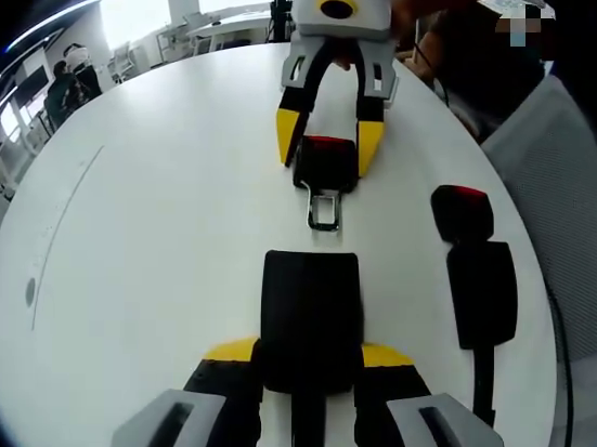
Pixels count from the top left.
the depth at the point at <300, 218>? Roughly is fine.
Approximately 18 cm
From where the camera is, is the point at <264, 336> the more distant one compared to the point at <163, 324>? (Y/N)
N
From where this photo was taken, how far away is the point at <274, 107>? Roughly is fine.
Approximately 27 cm
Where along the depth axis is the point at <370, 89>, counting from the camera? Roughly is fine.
Approximately 16 cm
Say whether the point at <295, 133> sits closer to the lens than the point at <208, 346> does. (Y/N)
N
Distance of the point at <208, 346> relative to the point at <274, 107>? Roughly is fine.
Approximately 27 cm
